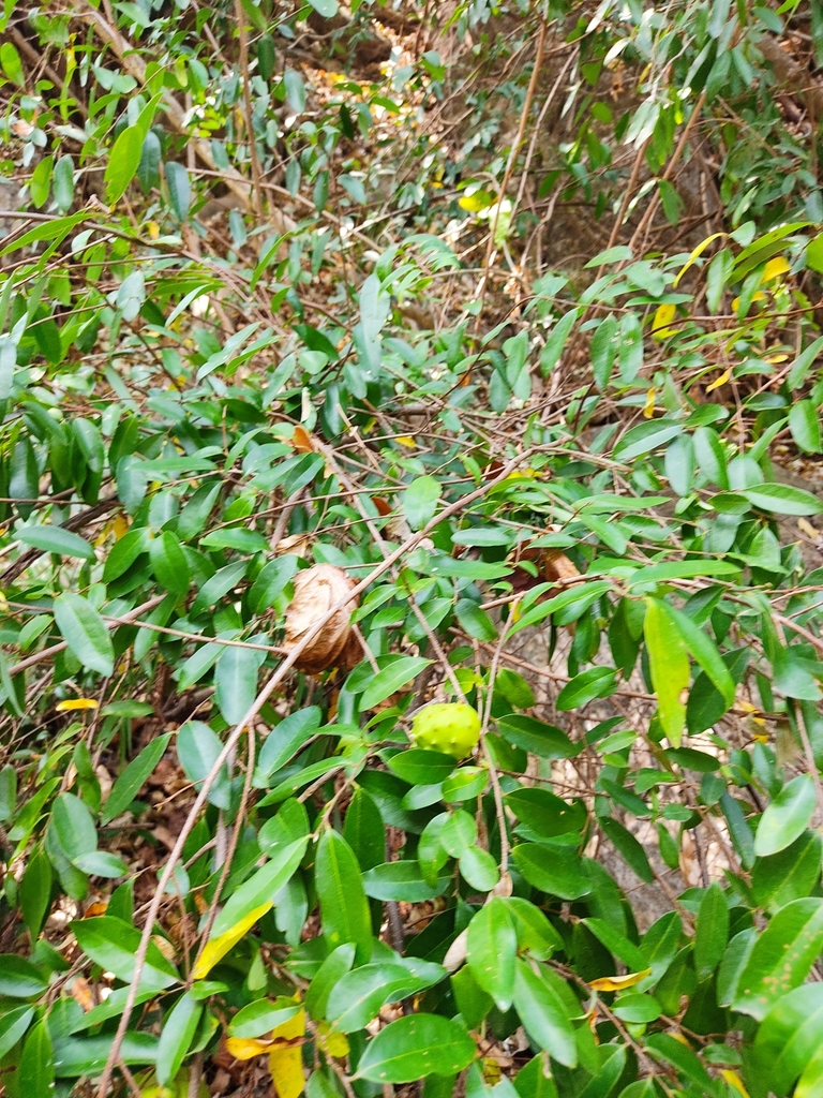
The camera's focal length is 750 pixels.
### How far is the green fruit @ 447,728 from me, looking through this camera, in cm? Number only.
39.0

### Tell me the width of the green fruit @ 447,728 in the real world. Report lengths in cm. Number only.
3.6

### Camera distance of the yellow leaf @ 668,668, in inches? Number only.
13.6

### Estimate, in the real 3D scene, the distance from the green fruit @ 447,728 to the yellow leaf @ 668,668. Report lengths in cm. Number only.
11.6

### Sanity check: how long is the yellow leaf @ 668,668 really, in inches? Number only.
2.7

